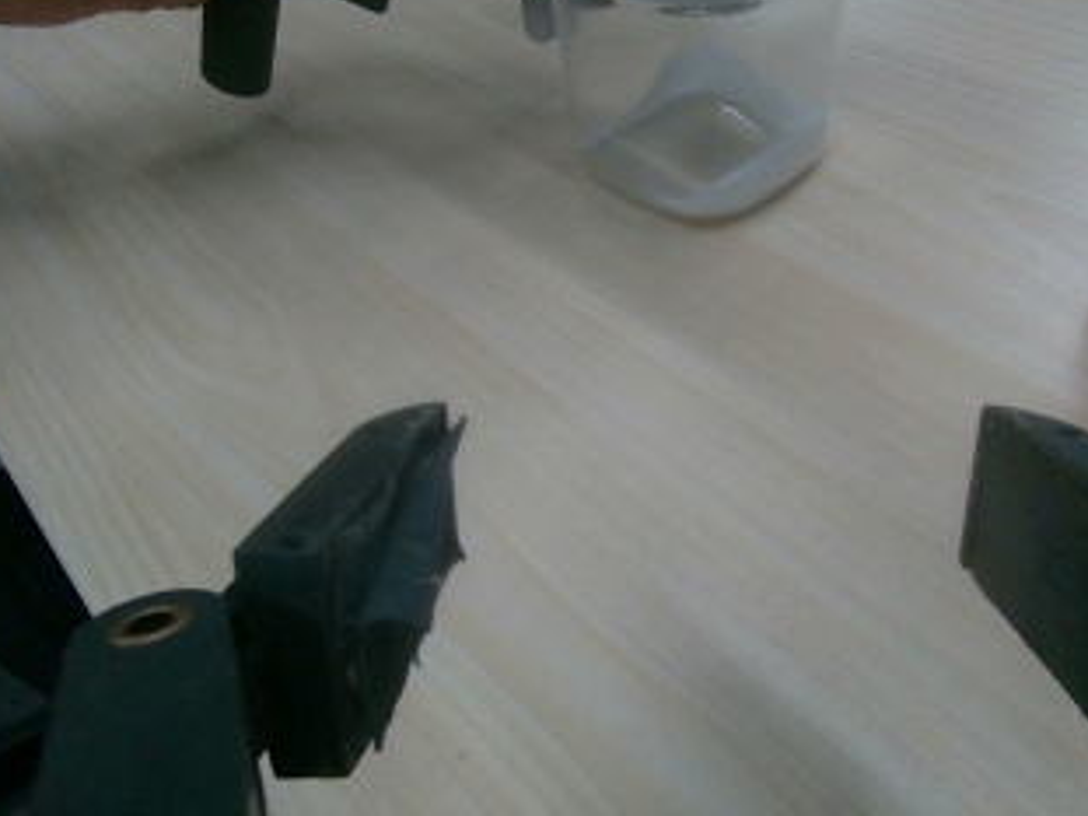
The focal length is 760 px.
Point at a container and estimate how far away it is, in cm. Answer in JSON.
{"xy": [704, 99], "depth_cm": 21.6}
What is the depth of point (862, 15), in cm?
32.2
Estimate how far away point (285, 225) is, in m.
0.258
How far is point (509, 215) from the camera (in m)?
0.252
